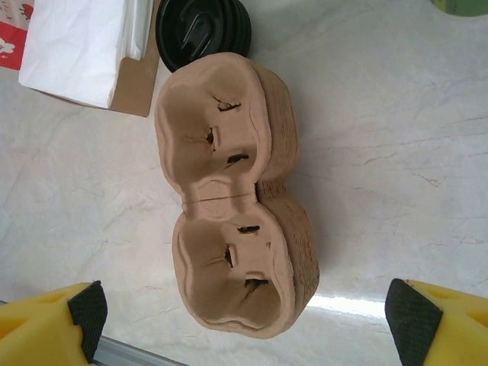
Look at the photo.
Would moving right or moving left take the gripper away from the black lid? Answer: right
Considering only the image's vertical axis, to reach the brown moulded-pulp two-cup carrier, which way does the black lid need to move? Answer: down
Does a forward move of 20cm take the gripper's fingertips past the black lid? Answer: nope
